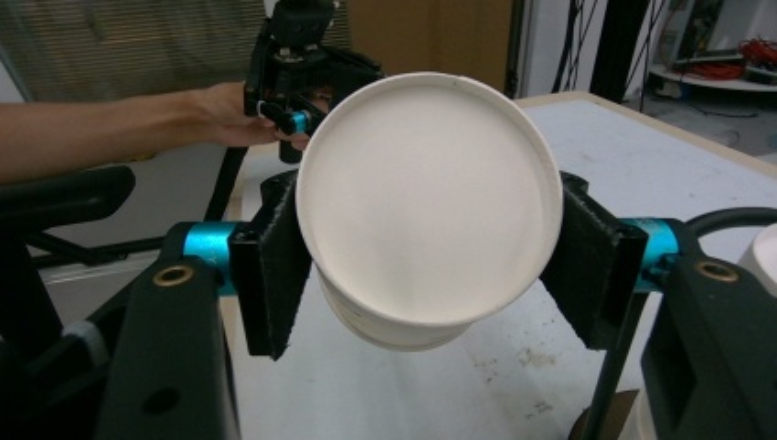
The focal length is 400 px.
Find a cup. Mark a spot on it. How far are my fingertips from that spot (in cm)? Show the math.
Where the fingertips would meet: pixel (419, 250), depth ≈ 11.2 cm
Cup: pixel (429, 197), depth ≈ 9.4 cm
Forward = object depth − fingertip depth = 9.4 − 11.2 = -1.8 cm
Right of the fingertips ≈ 0.1 cm
Down from the fingertips ≈ -1.4 cm
Total distance = √(forward² + right² + down²) = √((-1.8)² + 0.1² + (-1.4)²) = 2.3 cm
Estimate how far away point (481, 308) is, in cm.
8.7
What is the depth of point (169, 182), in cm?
196.7
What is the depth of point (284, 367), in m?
0.242
